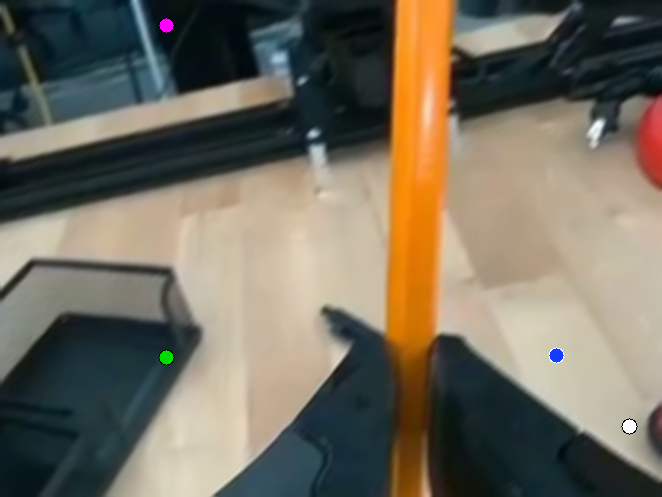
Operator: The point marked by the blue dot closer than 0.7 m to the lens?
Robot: Yes
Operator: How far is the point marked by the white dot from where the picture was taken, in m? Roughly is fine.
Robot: 0.33 m
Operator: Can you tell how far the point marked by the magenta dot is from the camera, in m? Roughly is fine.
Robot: 0.83 m
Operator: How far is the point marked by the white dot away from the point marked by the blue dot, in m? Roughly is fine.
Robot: 0.05 m
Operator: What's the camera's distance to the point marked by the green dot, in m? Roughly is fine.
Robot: 0.41 m
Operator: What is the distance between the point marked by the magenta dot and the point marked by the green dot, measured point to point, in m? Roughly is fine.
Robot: 0.54 m
